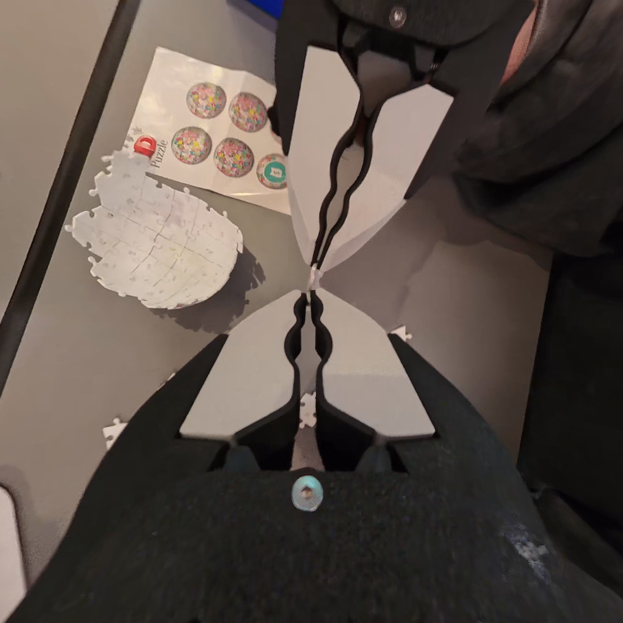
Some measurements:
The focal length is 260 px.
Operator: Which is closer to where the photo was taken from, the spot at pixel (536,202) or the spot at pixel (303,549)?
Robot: the spot at pixel (303,549)
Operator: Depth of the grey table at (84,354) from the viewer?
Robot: 0.276 m
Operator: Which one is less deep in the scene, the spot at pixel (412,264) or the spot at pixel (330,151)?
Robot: the spot at pixel (330,151)
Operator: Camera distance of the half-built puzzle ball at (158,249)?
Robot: 0.280 m
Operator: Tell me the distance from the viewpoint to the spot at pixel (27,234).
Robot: 0.278 m
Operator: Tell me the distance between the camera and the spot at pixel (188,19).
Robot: 0.311 m
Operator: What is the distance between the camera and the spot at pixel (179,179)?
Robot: 0.299 m
